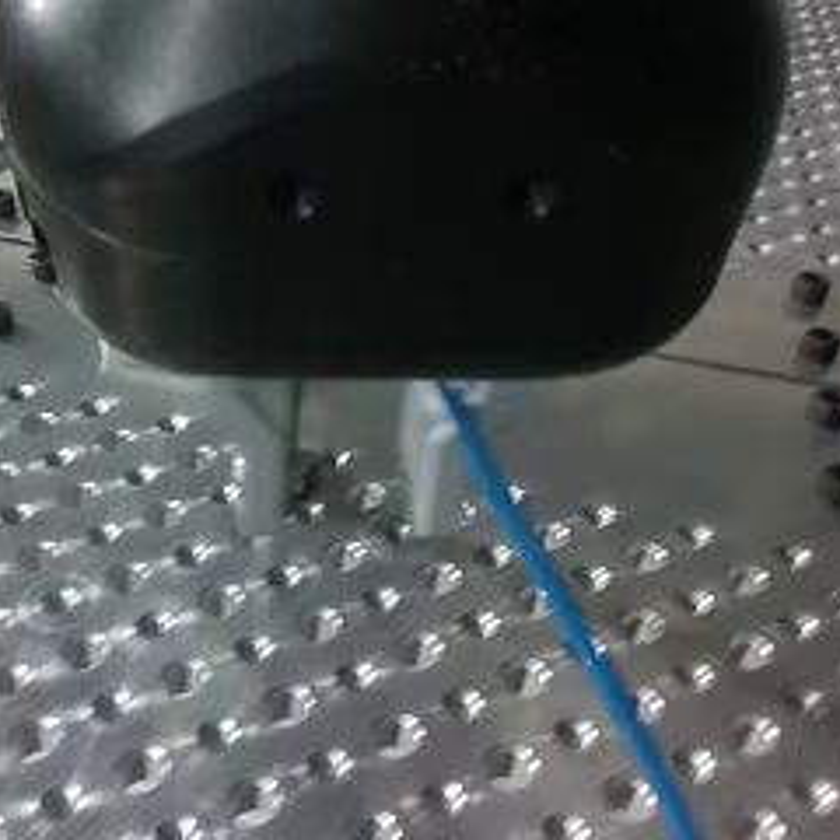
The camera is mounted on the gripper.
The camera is 6 in above the table.
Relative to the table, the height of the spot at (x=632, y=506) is 0 in.
